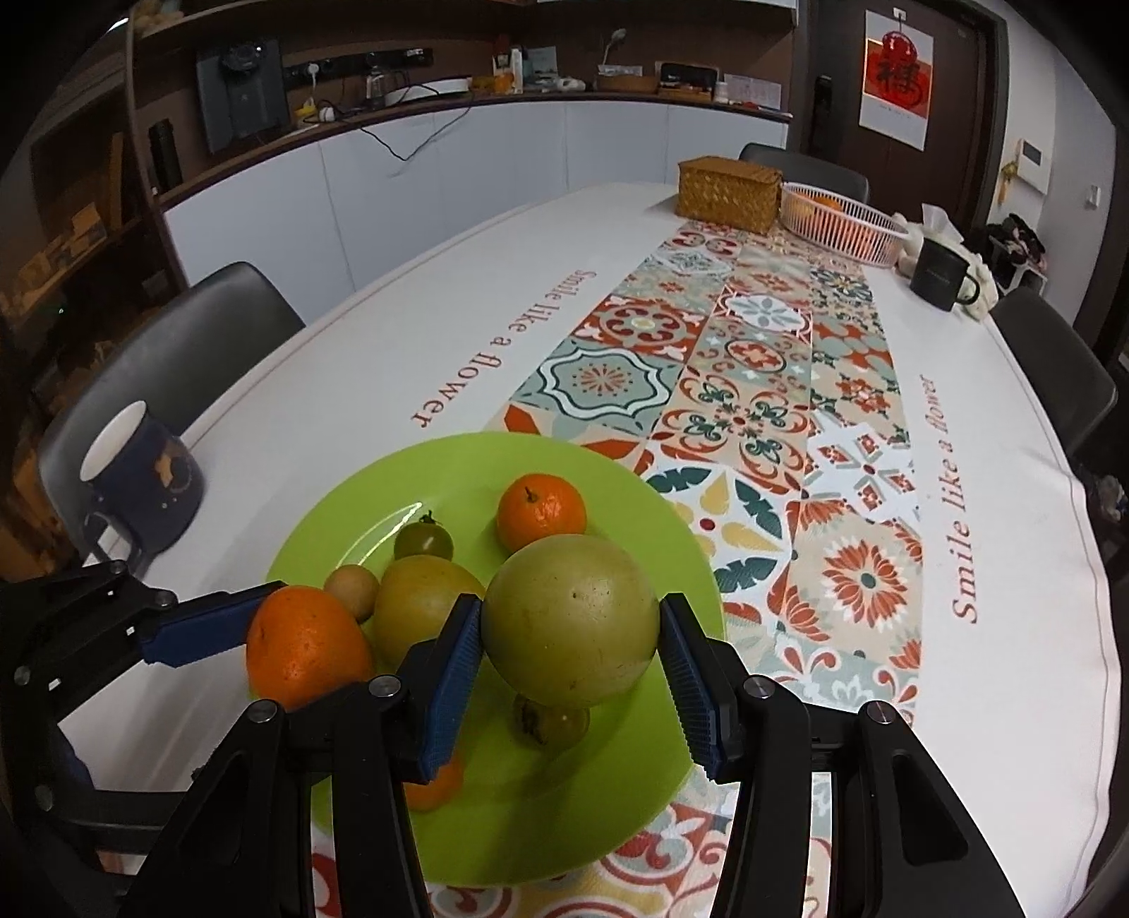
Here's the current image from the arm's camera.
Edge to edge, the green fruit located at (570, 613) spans 1.8 in.
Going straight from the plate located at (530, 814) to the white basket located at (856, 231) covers 31.3 in.
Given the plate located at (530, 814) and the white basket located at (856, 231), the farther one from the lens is the white basket.
